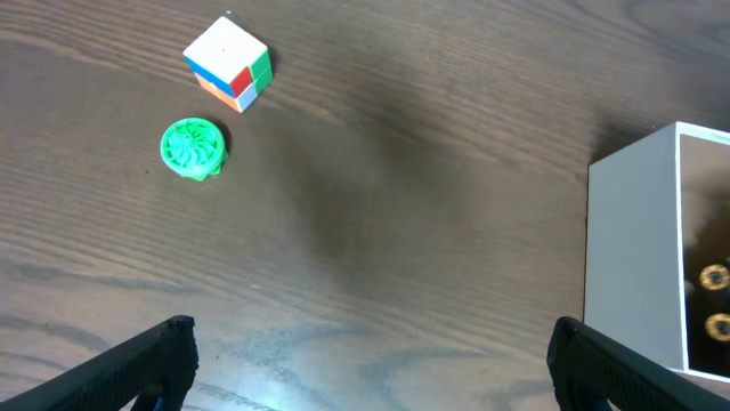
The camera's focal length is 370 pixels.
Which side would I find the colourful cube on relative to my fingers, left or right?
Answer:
To line up with the colourful cube, the gripper must shift left.
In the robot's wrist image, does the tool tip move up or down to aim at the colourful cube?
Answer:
From the wrist cam's viewpoint, getting the tool on the colourful cube means going up.
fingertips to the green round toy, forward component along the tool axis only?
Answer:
For the fingertips to be even with the green round toy, the arm must advance 0.231 m.
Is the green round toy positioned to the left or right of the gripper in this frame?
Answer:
With respect to the fingers, the green round toy is located on the left.
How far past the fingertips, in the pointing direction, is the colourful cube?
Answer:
Along the gripper's pointing direction, the colourful cube lies ahead of the fingertips by 0.264 m.
